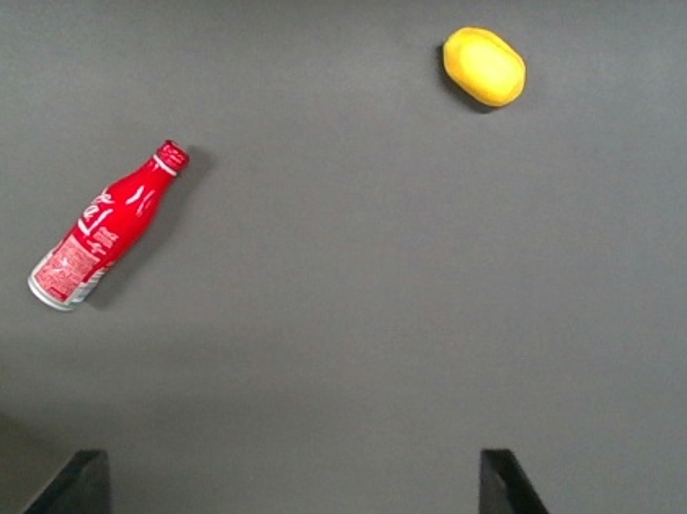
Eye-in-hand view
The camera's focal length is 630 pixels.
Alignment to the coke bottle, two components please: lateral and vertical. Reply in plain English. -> Move 18.6 centimetres left and 1.9 centimetres up.
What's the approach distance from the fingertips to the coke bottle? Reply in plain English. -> Looks like 40.5 centimetres.
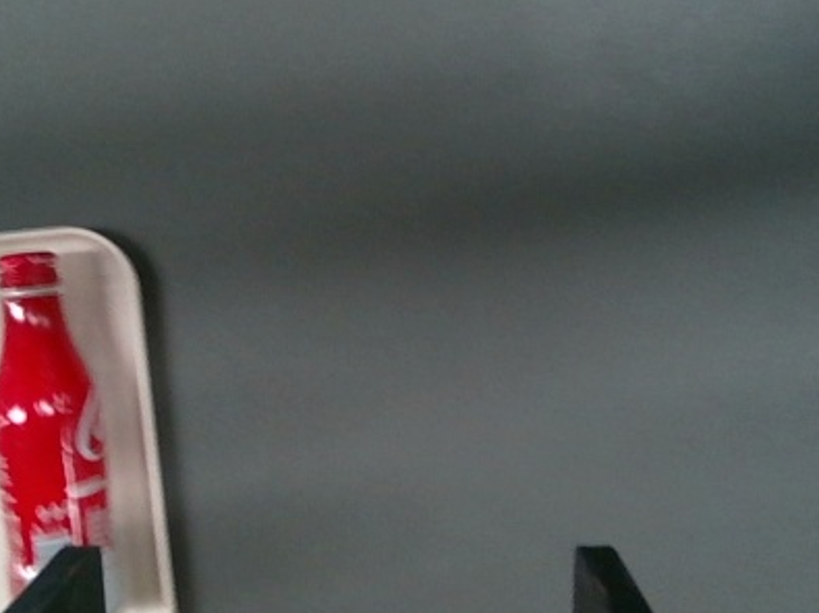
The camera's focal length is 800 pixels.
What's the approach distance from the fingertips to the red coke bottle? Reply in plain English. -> Looks like 23.0 centimetres.
